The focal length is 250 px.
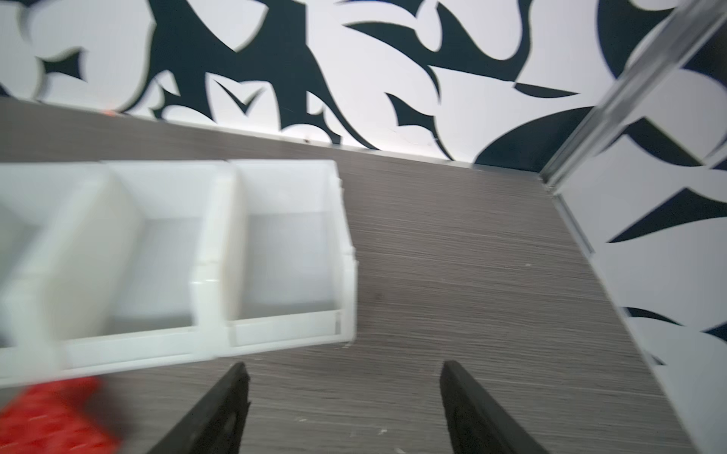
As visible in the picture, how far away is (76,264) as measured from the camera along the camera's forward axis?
206mm

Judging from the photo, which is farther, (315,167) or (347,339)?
(315,167)

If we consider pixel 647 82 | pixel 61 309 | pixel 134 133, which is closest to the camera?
pixel 61 309

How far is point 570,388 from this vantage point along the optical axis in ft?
0.837

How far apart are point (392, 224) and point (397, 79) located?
21.5cm

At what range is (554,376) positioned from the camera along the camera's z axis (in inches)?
10.26

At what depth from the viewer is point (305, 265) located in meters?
0.295

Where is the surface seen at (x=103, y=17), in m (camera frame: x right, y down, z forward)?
(-0.358, -0.292, 0.372)

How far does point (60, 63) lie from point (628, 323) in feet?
2.969

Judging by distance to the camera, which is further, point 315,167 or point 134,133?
point 134,133

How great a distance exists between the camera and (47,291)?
18.1 centimetres

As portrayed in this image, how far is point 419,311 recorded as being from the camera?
0.285m

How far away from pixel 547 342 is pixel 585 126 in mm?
342

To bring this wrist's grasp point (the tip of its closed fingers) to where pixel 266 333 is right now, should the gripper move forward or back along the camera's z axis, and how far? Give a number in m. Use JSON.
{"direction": "forward", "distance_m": 0.120}

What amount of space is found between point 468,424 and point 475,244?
0.316m

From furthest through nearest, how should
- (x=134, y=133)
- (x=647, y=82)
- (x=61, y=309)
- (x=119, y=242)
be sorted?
(x=134, y=133) → (x=647, y=82) → (x=119, y=242) → (x=61, y=309)

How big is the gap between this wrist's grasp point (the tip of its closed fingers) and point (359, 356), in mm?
169

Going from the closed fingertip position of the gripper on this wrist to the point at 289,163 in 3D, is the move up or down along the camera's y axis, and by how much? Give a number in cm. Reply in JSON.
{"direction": "up", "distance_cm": 12.0}

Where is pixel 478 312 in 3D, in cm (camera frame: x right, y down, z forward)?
(14.9, 9.0, 29.3)

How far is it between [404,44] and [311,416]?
1.432ft

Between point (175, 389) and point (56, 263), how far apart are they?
128mm

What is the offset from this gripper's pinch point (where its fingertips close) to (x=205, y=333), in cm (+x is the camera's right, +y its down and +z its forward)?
(-11.2, 2.7, 10.7)

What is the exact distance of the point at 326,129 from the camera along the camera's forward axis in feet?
1.527

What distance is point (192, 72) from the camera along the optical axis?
41.5 cm

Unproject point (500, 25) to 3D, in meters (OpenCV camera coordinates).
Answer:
(0.202, -0.254, 0.338)

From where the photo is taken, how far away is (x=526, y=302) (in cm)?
30.9

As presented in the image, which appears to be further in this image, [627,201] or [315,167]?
[627,201]
